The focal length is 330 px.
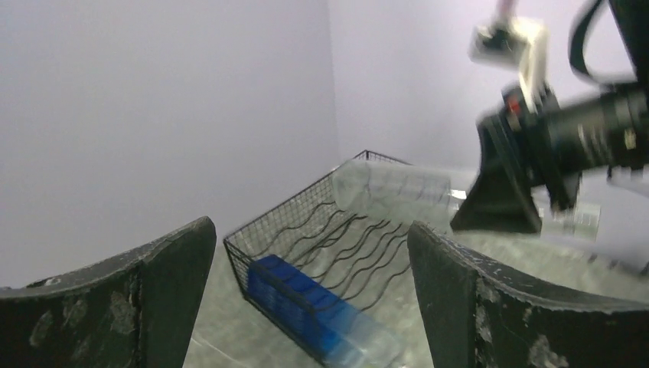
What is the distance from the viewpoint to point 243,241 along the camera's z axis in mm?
732

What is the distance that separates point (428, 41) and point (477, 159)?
269 millimetres

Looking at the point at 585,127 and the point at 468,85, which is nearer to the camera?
the point at 585,127

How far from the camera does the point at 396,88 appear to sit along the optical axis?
0.760 m

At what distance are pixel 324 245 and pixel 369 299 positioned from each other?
16.3 centimetres

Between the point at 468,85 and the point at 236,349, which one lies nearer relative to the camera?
the point at 236,349

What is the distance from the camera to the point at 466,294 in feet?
0.293

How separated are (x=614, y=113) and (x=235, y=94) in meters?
0.598

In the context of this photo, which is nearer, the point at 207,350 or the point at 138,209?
the point at 207,350

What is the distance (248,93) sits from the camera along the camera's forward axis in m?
0.686

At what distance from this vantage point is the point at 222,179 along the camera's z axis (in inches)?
27.34

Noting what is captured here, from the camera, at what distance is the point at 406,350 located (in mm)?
489

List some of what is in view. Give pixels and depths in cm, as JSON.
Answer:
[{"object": "wine rack", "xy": [344, 244], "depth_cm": 69.6}]

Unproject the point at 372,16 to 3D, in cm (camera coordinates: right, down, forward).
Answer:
(10.6, -37.0, 71.9)

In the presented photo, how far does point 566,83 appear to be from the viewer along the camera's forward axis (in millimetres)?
549

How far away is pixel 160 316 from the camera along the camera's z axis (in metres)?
0.099

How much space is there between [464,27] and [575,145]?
47.6cm

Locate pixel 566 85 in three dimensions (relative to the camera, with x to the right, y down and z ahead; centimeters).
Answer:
(40.9, -16.9, 55.0)
